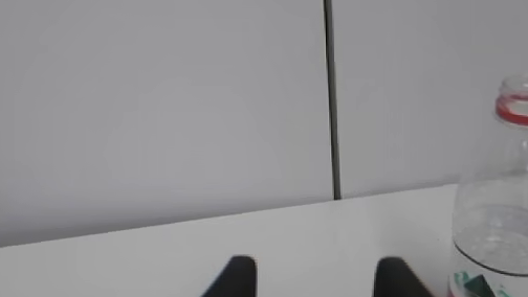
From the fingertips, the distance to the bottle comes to 7.1 inches.
